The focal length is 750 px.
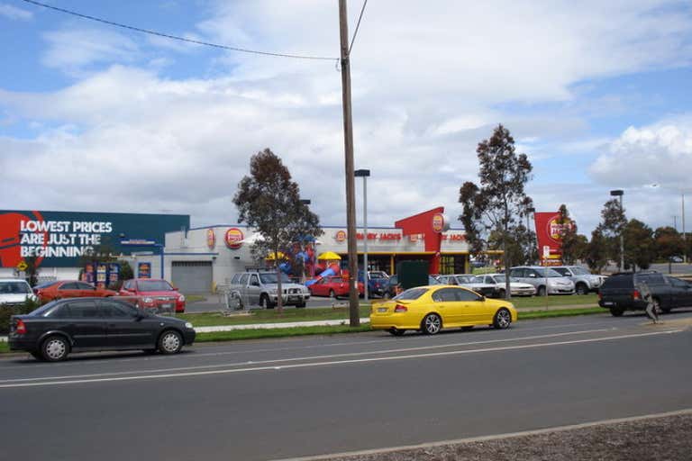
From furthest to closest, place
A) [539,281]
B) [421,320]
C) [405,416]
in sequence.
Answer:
1. [539,281]
2. [421,320]
3. [405,416]

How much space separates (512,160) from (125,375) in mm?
25664

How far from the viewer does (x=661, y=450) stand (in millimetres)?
6973

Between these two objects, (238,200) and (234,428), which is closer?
(234,428)

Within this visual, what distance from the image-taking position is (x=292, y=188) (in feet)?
105

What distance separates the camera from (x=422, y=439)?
8.09 meters

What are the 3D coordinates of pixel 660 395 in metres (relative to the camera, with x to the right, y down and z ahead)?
(4.38, 2.30, 10.41)

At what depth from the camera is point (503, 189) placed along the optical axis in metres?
35.3

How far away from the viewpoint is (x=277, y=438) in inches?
325

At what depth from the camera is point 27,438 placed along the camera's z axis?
8.34 metres

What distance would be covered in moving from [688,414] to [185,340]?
42.5 ft

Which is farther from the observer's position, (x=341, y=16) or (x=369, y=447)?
(x=341, y=16)

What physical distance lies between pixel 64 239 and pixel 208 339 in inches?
2007

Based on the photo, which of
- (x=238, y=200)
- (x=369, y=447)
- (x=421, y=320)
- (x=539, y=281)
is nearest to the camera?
(x=369, y=447)

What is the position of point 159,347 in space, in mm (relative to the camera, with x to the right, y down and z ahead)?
(-4596, 2883, 18484)

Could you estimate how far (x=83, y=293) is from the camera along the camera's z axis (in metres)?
34.6

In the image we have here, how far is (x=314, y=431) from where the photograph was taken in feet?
28.2

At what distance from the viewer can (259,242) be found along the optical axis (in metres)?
32.1

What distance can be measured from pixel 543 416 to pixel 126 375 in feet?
26.0

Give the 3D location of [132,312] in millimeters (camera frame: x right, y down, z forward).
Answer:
(-5242, 2028, 18406)

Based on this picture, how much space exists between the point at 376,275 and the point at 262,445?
4365 centimetres

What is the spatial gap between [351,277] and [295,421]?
588 inches

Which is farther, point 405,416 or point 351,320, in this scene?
point 351,320
